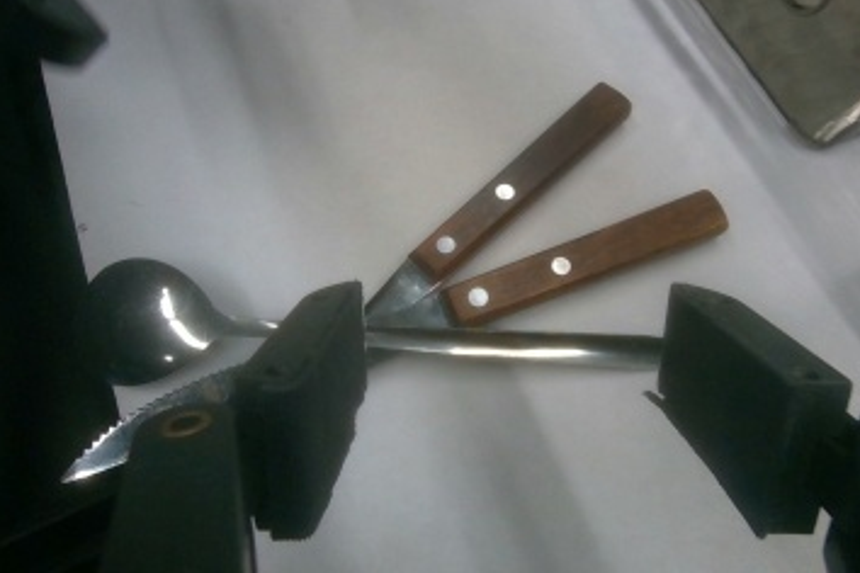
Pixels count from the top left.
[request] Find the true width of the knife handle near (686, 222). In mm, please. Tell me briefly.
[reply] The knife handle near (686, 222) measures 14 millimeters across.
